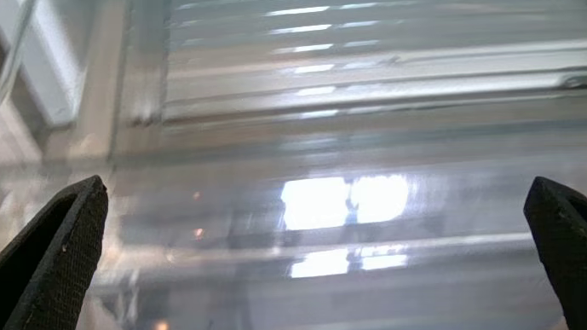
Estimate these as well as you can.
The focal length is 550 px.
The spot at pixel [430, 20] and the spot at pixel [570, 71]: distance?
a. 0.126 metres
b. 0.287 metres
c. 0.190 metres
a
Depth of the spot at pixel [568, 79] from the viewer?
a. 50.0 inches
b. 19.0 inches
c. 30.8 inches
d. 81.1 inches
b
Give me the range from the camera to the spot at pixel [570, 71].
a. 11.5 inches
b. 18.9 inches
b
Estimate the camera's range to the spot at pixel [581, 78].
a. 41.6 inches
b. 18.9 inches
b
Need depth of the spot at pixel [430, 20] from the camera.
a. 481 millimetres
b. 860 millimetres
a
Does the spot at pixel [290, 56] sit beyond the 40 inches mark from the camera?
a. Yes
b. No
b
